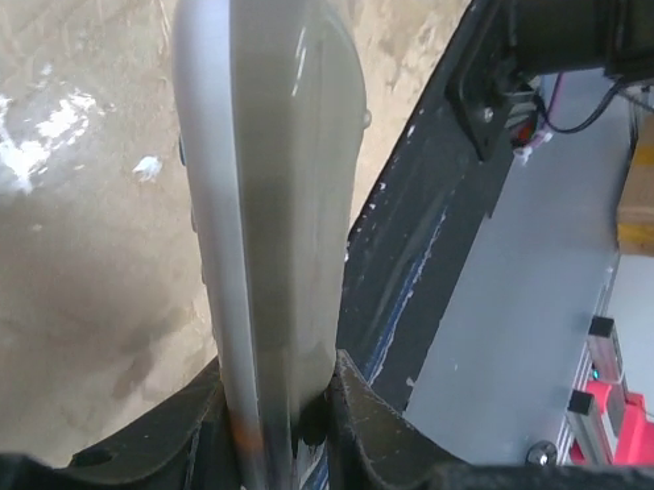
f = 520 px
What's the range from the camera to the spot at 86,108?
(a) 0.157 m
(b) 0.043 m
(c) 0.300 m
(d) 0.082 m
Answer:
a
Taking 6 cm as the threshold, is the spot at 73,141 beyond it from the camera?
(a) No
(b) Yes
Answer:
b
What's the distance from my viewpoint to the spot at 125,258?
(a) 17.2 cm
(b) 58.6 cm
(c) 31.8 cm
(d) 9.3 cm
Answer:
a
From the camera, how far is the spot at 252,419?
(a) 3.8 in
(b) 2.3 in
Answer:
a
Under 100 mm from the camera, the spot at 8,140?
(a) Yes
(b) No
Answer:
b
